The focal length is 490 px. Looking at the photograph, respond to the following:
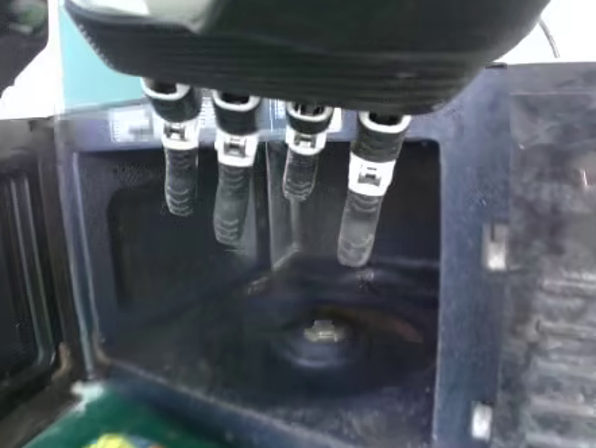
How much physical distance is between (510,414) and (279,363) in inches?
9.85

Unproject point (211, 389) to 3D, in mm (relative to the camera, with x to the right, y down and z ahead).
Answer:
(-68, 132, 376)

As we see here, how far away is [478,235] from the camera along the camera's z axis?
0.22 metres

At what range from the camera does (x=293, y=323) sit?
1.662 feet

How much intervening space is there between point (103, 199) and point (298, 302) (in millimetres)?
255

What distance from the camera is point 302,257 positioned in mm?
668

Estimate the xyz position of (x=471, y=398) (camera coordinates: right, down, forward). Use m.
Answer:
(0.092, 0.093, 0.243)

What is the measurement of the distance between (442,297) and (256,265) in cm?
40.3

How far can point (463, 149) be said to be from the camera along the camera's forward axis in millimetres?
220

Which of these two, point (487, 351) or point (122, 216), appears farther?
point (122, 216)

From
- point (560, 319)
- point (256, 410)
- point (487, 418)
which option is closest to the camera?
point (560, 319)

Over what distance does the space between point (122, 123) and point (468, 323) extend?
0.867 ft

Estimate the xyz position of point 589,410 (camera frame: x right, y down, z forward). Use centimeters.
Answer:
(12.5, 8.0, 18.0)

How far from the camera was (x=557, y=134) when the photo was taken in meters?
0.17

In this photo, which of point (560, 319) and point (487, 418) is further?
point (487, 418)

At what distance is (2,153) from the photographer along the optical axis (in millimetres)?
328

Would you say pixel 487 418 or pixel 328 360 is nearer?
pixel 487 418

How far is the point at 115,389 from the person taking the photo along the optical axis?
0.43 m

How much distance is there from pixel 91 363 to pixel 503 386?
355 millimetres

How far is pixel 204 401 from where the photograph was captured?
366mm

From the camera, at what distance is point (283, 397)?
368 millimetres

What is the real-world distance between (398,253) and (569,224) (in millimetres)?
423

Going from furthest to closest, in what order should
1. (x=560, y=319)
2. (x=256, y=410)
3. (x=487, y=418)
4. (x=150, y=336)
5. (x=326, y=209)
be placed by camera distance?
1. (x=326, y=209)
2. (x=150, y=336)
3. (x=256, y=410)
4. (x=487, y=418)
5. (x=560, y=319)
